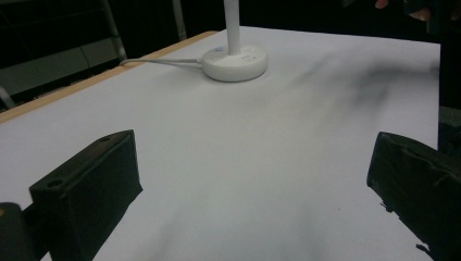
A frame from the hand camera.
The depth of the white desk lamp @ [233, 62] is 386mm.
